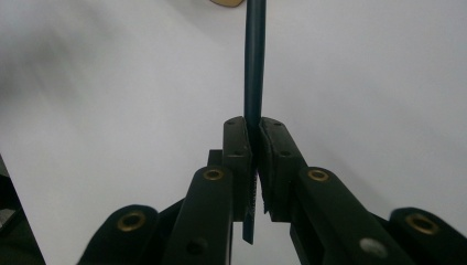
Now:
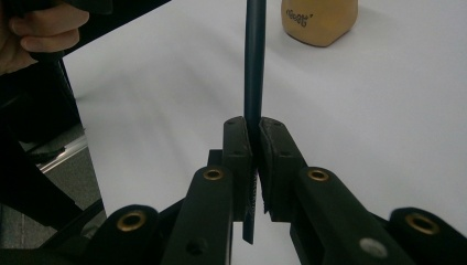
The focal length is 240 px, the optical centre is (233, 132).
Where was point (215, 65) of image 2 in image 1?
[122, 38]
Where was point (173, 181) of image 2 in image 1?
[87, 178]
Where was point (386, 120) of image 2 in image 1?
[285, 94]
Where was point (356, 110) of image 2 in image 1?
hidden
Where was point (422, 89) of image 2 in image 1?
[323, 56]
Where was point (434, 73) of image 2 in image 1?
[336, 35]
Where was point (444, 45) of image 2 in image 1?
[351, 0]
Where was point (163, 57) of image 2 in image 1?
[65, 31]
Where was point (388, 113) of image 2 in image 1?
[288, 85]
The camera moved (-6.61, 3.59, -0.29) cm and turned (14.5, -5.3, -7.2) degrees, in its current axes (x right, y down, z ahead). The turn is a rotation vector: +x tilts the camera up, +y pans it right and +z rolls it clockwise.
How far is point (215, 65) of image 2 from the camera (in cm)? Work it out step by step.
Same point in image 1: (122, 38)
Lens distortion: small
With the camera's turn undone = (122, 38) rotated by (-14.5, 5.3, 7.2) degrees = (162, 95)
Parallax in x = 162 - 215 = -53 px
Pixels from centre = 162 - 233 = -71 px
Depth = (focal length * move right - pixels from centre * move ahead) / parallax = (240 * (-6.61) - (-71) * (-0.29)) / (-53) = (-1586.4 - 20.59) / (-53) = -1606.99 / (-53) = 30.3 cm
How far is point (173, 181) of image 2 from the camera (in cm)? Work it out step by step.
Same point in image 1: (87, 178)
Lens distortion: small
With the camera's turn undone = (87, 178) rotated by (-14.5, 5.3, 7.2) degrees = (98, 223)
Parallax in x = 98 - 173 = -75 px
Pixels from centre = 98 - 233 = -135 px
Depth = (focal length * move right - pixels from centre * move ahead) / parallax = (240 * (-6.61) - (-135) * (-0.29)) / (-75) = (-1586.4 - 39.15) / (-75) = -1625.55 / (-75) = 21.7 cm
